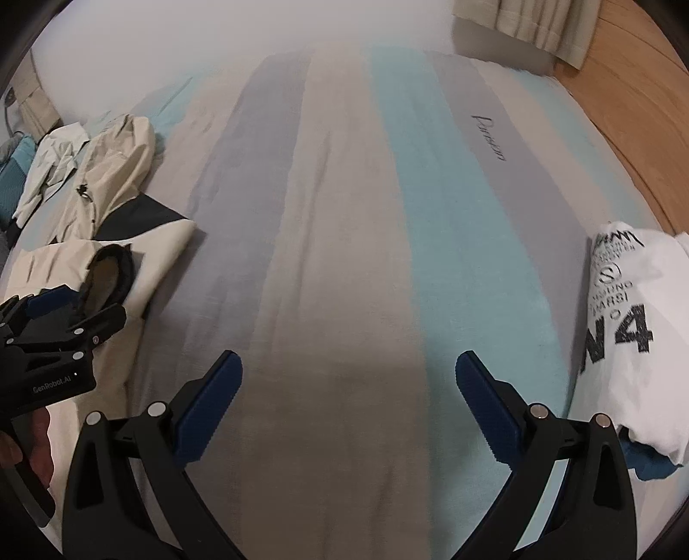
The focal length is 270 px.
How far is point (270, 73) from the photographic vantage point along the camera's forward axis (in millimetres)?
468

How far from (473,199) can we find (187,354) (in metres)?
0.349

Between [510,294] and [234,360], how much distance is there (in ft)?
0.777

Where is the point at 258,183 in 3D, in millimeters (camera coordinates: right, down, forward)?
(-117, -124, 309)

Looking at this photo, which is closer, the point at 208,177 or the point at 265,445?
the point at 265,445

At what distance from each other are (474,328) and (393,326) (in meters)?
0.072

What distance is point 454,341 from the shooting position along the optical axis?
203 mm

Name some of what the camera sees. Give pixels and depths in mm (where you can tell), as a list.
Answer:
- wide bed [344, 258]: 248 mm
- folded white T-shirt [624, 327]

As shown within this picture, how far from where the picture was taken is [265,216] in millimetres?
281

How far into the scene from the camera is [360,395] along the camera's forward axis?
0.184 metres

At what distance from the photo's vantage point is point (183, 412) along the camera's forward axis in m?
0.064

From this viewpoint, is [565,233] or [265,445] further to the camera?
[565,233]

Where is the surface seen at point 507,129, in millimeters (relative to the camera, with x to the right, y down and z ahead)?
(300, -289, 382)

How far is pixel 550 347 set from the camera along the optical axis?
0.193 metres

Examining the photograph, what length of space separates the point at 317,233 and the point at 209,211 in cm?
15.0

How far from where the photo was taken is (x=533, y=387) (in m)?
0.176

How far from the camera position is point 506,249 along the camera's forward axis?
0.251 meters

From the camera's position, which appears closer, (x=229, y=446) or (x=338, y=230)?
(x=229, y=446)
